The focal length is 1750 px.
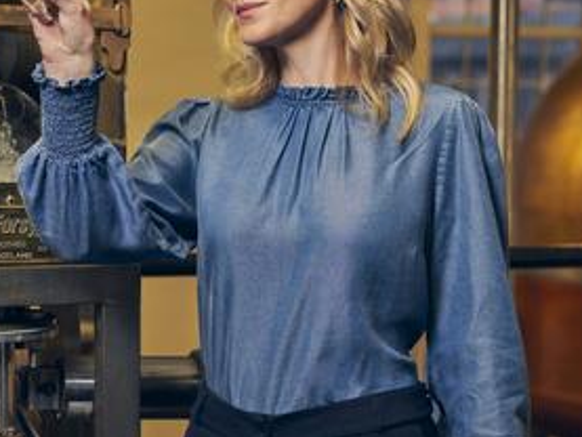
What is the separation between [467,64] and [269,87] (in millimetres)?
7623

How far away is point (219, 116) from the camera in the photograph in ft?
5.53

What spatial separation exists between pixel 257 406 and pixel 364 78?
32 cm

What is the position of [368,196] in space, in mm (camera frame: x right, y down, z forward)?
(70, -20, 1572)

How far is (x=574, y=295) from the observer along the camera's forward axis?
535 centimetres

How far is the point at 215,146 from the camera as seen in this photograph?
65.2 inches

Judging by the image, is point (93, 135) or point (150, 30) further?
point (150, 30)

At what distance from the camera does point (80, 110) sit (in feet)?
5.16

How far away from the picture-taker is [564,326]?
5365mm

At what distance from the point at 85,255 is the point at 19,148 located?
150 mm

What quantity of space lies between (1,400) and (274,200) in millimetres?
367

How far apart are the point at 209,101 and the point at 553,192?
3.50m

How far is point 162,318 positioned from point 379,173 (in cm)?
623

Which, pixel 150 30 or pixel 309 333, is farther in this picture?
pixel 150 30

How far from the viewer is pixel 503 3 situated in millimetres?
2863

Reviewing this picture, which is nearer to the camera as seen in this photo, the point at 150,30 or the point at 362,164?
the point at 362,164

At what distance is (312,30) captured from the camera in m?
1.62

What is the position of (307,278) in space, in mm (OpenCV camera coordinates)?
(15, 54, 1569)

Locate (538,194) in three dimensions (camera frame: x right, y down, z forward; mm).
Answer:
(735, -72, 5193)

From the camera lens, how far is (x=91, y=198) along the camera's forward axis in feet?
5.26

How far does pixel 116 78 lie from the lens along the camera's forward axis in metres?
1.68
